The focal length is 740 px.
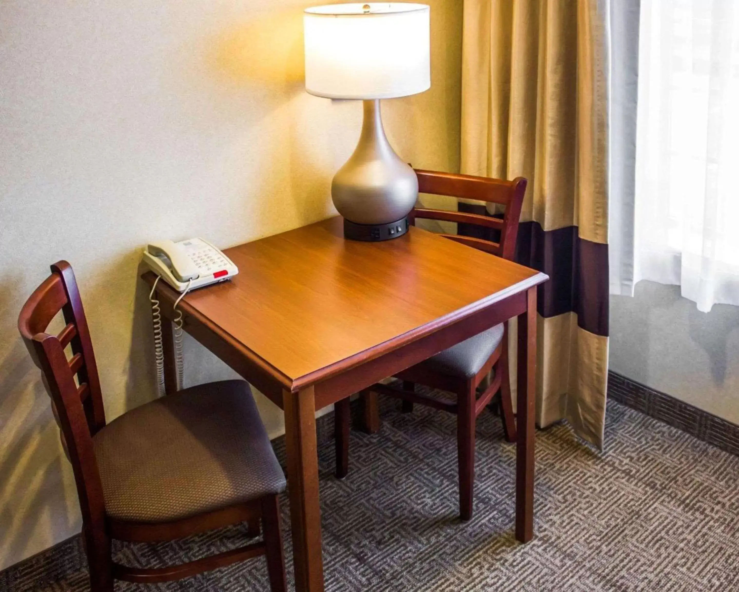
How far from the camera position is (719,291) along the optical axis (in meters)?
2.07

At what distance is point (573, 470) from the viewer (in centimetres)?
224

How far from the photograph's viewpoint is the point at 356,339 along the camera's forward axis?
1.51 meters

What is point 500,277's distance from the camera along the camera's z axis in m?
1.78

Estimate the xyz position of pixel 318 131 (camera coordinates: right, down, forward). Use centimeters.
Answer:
(-15, -47, 213)

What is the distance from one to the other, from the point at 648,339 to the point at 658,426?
30cm

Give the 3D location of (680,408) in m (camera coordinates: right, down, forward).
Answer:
(1.00, 0.36, 2.36)

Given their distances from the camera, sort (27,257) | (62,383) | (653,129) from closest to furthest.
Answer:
(62,383) → (27,257) → (653,129)

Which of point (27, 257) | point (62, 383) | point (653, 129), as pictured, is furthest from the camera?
point (653, 129)

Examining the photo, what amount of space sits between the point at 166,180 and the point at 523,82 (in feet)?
3.43

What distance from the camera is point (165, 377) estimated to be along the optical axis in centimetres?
203

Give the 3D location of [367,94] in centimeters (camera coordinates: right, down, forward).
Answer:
(0, -49, 179)

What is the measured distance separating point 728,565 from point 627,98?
4.08 feet

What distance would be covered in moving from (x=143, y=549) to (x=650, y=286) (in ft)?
5.51

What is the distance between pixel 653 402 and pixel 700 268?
0.56 m

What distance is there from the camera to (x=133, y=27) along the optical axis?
1.72m

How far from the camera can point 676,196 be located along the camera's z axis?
6.93 ft

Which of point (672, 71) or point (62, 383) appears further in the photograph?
point (672, 71)

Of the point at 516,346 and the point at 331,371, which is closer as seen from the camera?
the point at 331,371

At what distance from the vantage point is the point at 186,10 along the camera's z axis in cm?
178

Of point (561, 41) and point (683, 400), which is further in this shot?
point (683, 400)

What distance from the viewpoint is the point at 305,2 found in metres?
1.99

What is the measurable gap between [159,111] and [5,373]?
2.41 feet
